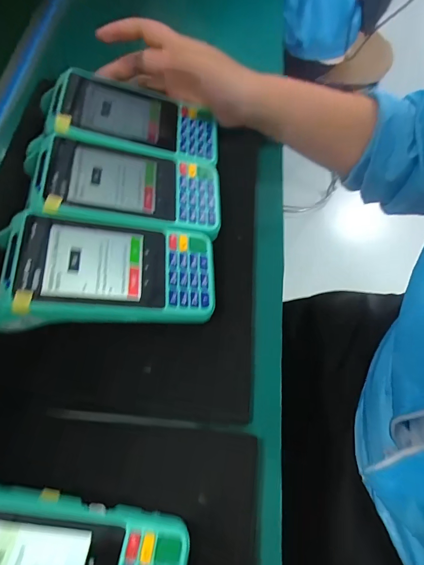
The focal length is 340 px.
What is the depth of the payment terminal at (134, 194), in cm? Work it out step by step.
Edge pixels: (23, 168), (219, 202)
Physical size ≈ 16.9 cm
Size in pixels = √((219 - 23)² + (202 - 168)²) = 199 px
Distance = focal length × physical size / size in pixels = 340 × 16.9 / 199 = 28.9 cm
